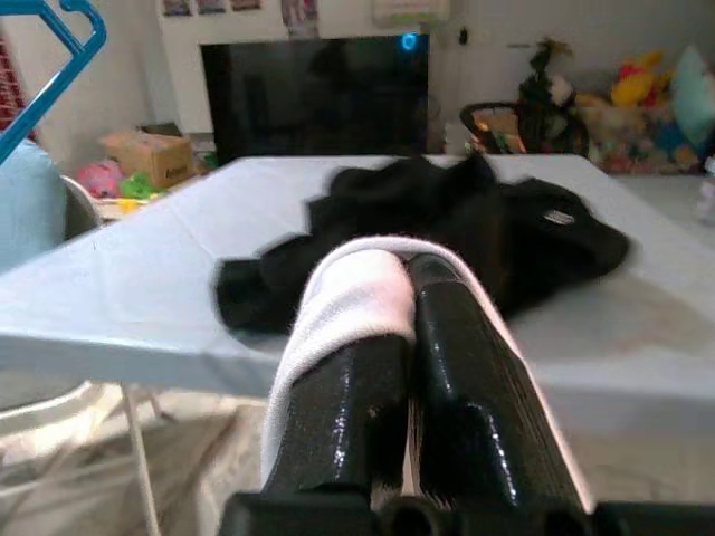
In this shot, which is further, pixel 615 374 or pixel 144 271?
pixel 144 271

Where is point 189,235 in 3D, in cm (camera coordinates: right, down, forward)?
(-20.8, -3.2, 57.0)

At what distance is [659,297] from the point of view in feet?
1.308

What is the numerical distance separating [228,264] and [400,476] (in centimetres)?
38.6

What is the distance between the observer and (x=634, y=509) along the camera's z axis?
58 millimetres

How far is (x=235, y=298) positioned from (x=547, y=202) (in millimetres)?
270

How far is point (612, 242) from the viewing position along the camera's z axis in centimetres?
34.9

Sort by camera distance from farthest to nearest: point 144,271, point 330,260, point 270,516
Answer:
point 144,271
point 330,260
point 270,516

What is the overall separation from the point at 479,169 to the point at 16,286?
44.9cm

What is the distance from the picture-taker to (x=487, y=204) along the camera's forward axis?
338 millimetres

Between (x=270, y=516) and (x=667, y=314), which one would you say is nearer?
(x=270, y=516)

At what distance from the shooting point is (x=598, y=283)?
0.422 metres

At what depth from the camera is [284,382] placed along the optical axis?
0.217 feet

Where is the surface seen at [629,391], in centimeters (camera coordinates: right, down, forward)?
(18.1, 8.6, 30.0)

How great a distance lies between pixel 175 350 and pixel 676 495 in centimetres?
112.6

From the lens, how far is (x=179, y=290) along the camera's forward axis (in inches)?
16.69

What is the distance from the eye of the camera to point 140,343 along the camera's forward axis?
348mm

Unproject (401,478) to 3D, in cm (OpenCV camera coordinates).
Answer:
(0.7, 3.2, 6.7)

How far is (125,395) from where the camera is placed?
96.3 cm

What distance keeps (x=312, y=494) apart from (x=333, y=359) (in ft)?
0.060

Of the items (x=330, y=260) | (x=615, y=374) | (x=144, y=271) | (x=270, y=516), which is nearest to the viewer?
(x=270, y=516)

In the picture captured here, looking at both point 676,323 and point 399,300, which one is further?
point 676,323

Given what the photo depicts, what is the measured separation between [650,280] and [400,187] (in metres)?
0.255
